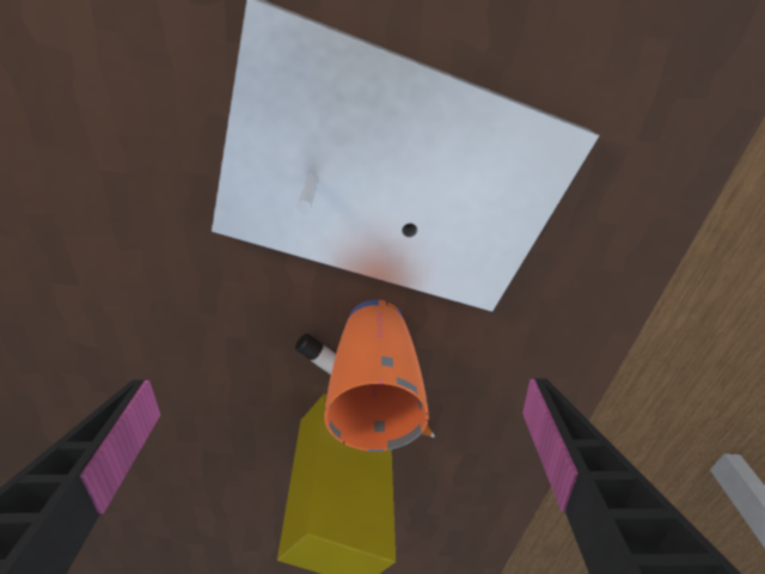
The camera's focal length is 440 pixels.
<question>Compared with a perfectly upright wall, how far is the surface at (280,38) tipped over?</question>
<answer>~90 deg</answer>
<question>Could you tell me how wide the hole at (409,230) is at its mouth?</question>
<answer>~0.9cm</answer>
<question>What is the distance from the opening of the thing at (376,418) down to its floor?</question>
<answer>~7.7cm</answer>
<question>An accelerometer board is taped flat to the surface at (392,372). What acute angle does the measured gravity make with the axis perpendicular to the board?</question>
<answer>~89 deg</answer>
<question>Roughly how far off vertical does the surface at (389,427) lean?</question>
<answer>~3 deg</answer>
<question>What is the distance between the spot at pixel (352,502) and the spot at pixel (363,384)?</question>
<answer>~10.8cm</answer>
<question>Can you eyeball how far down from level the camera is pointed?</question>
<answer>~56 deg</answer>
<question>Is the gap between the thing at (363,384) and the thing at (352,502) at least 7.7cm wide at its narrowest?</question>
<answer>no</answer>
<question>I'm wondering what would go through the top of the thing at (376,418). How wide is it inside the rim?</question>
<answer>~5.0cm</answer>
